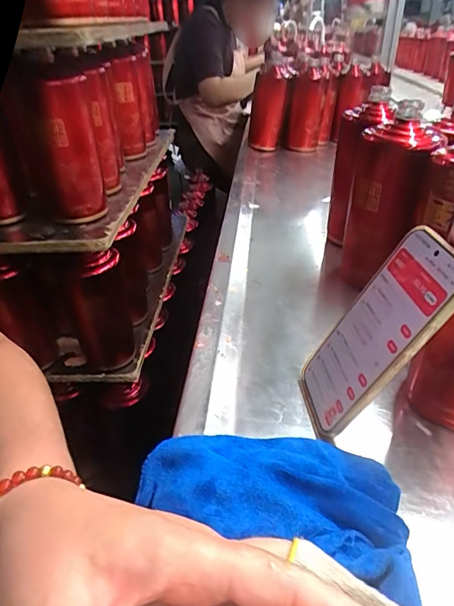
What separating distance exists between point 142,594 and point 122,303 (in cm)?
51.3

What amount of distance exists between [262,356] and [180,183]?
4.720 ft

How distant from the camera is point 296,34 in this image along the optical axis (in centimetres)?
110.7

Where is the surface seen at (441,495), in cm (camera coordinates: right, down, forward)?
(14.5, 13.1, 29.5)

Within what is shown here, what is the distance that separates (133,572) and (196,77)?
4.523 feet

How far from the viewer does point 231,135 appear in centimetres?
144.5

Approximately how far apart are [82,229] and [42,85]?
0.527 feet

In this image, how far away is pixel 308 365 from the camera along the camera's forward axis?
14.93 inches

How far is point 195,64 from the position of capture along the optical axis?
1296 millimetres

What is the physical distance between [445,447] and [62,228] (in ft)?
1.513

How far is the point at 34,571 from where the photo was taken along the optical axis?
15.2cm

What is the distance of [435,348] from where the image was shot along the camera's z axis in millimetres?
326

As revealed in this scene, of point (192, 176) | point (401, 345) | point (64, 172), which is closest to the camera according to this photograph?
point (401, 345)

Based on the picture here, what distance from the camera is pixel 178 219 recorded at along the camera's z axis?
41.15 inches

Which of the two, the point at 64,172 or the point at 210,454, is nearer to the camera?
the point at 210,454

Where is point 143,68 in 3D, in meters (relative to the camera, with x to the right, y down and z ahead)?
(-0.142, -0.402, 0.747)

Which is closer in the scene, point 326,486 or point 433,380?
point 326,486

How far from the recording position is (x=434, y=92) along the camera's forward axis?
134.4 centimetres

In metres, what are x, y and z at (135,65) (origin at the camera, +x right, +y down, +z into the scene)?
(-0.146, -0.378, 0.695)

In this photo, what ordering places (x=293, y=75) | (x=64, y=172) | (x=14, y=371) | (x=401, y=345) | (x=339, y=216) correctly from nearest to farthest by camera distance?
(x=401, y=345) → (x=14, y=371) → (x=64, y=172) → (x=339, y=216) → (x=293, y=75)

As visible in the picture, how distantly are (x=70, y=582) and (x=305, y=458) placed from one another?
0.566 feet

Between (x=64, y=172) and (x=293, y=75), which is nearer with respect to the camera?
(x=64, y=172)

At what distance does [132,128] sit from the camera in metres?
0.711
